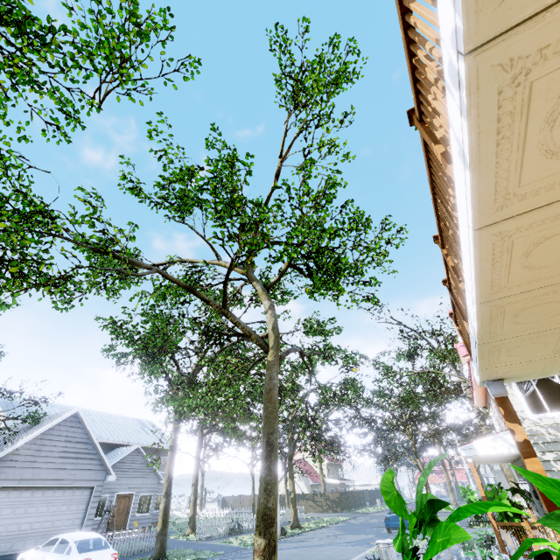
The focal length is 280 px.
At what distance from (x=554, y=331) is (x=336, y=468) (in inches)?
2387

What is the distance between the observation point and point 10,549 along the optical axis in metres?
12.7

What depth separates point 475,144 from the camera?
1266 millimetres

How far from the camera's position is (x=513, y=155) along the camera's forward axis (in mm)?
1312

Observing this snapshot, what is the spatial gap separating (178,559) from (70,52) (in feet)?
63.7

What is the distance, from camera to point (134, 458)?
76.2ft

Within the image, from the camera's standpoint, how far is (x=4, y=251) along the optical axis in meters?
7.67

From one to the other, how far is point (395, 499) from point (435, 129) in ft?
10.1

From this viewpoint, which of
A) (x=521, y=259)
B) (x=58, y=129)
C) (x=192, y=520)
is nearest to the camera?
(x=521, y=259)

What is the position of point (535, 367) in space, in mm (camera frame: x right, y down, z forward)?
(3471, 1192, 3797)

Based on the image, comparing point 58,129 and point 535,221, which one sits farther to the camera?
point 58,129

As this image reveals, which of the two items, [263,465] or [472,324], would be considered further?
[263,465]

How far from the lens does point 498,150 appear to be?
129cm

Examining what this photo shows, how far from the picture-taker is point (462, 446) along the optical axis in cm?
1037

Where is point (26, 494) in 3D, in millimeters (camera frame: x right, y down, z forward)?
(-12362, 10483, 13664)

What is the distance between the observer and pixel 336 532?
20.9m

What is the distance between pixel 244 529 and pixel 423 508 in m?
26.7

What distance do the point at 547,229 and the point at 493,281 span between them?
1.73ft

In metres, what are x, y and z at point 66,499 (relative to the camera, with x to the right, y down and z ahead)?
(-11.37, 11.64, 14.88)

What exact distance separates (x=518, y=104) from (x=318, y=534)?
27394 mm

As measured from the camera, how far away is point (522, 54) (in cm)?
100

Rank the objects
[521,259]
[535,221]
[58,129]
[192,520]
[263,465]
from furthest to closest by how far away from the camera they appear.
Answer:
[192,520] > [58,129] > [263,465] > [521,259] > [535,221]

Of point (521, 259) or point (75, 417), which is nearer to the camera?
point (521, 259)
